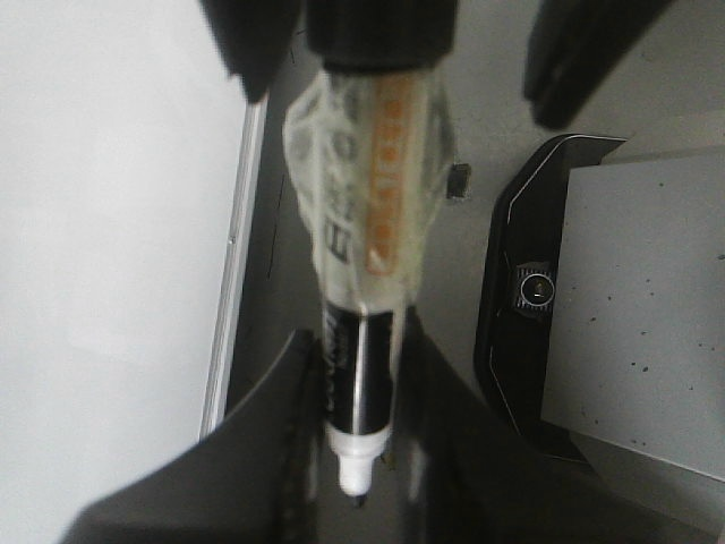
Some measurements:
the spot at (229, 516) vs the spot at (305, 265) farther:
The spot at (305, 265)
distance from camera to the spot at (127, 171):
326 mm
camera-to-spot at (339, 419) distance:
111 mm
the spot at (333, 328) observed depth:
103 mm
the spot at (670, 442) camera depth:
543 mm
